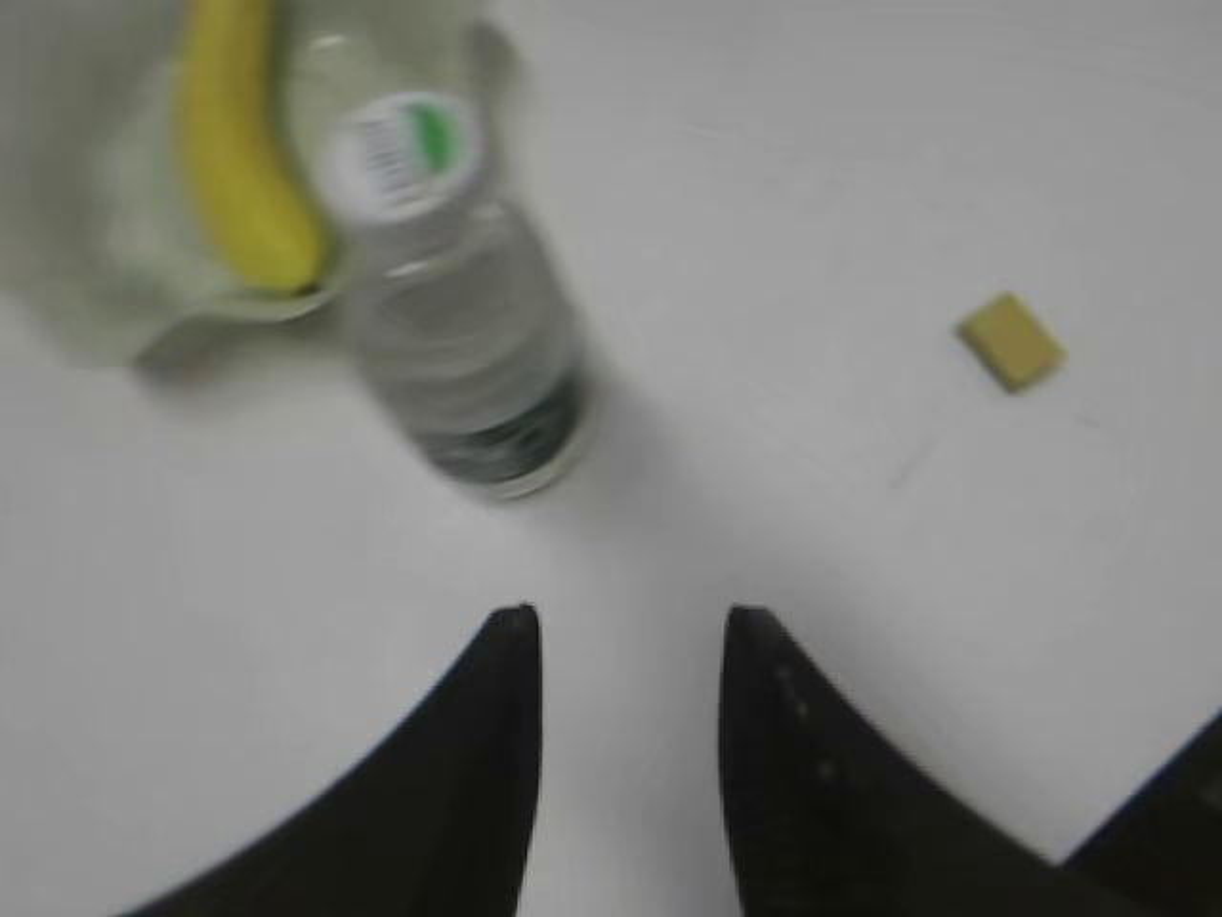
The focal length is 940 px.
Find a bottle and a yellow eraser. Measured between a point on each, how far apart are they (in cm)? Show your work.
Bottle: at (489, 400), depth: about 24.3 cm
Yellow eraser: at (1003, 333), depth: about 33.5 cm
Gap in the image plane: about 17.3 cm
Depth gap = 33.5 - 24.3 = 9.2 cm
Total distance = sqrt(gap in the image plane^2 + depth gap^2) = sqrt(17.3^2 + 9.2^2) = 19.6 cm
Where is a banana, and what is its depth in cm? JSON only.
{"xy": [264, 228], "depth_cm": 32.7}
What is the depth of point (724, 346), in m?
0.351
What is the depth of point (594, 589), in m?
0.326
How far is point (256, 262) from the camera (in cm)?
32.3
